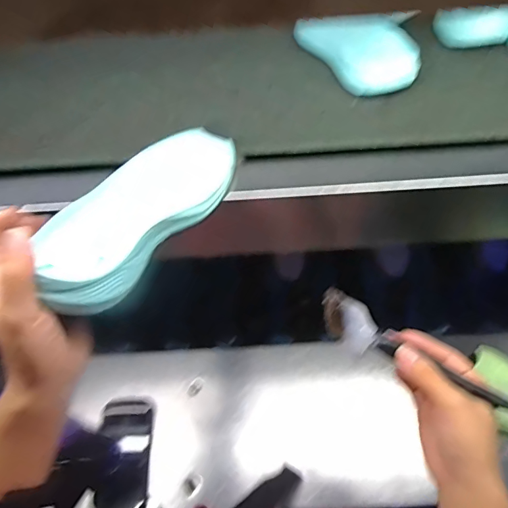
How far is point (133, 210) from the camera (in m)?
0.335
